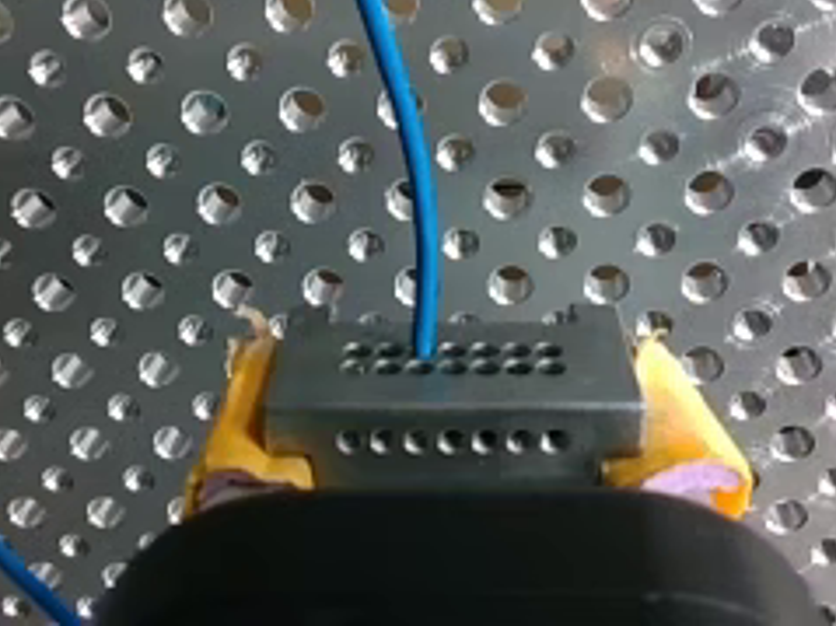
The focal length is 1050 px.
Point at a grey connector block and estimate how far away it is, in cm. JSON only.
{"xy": [505, 414], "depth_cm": 11.8}
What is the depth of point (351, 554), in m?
0.079
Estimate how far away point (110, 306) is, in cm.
23.3
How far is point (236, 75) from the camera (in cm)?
20.8
